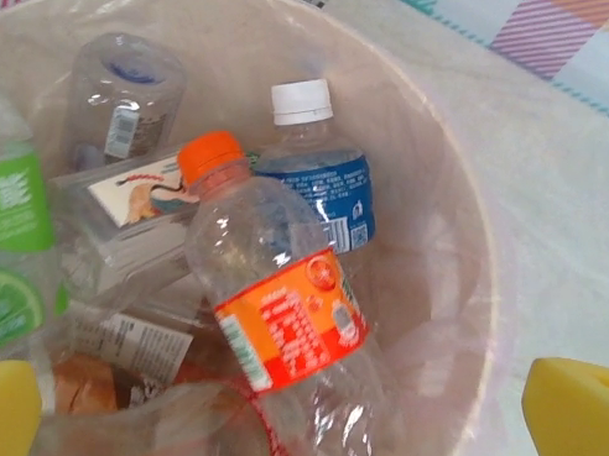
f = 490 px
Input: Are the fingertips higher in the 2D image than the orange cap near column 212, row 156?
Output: No.
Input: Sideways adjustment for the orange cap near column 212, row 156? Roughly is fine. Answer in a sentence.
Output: My estimate is 1 inch left.
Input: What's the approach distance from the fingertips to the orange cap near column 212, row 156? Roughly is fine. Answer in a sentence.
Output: I'd say 5 inches.
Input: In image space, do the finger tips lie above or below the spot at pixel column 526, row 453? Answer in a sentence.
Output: The finger tips appear above the spot at pixel column 526, row 453 in the shot.
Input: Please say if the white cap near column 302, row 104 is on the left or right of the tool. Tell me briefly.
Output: Easy: right.
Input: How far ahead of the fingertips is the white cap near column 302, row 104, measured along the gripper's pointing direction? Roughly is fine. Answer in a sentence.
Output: The white cap near column 302, row 104 is 7 inches ahead.
